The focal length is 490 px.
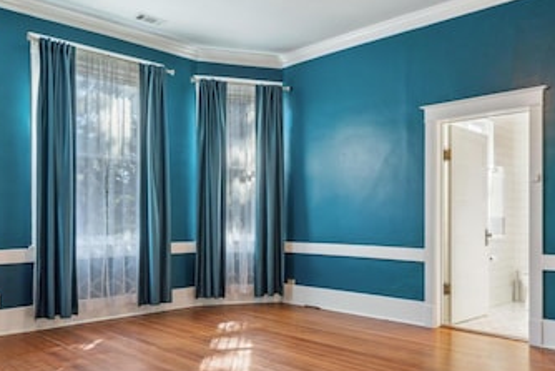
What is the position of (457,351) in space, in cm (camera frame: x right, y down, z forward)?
(150, 138, 395)

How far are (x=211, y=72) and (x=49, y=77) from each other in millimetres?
2045

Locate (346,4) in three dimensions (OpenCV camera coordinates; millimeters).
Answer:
(676, -1737, 4863)

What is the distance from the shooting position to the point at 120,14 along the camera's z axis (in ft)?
17.0

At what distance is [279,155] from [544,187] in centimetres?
317

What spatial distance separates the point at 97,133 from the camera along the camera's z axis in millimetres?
5240

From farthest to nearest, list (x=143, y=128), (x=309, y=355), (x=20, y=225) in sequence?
1. (x=143, y=128)
2. (x=20, y=225)
3. (x=309, y=355)

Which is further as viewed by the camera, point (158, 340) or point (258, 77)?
point (258, 77)

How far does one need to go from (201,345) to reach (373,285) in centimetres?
208

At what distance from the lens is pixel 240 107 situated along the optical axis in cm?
630

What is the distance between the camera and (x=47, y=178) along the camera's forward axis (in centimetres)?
479

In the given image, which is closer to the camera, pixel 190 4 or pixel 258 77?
pixel 190 4

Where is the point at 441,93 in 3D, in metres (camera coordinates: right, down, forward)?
(1.64, -0.90, 4.91)

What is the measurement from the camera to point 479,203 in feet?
17.9

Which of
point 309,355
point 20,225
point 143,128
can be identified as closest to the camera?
point 309,355

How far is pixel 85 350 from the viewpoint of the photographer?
4.09 meters

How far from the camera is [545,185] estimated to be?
4.12 m

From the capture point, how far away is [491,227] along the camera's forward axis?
620 centimetres

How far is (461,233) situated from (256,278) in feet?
8.26

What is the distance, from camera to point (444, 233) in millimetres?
4936

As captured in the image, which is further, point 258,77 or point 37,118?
point 258,77

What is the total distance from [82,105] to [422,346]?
404 centimetres

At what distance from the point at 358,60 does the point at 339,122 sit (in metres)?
0.72
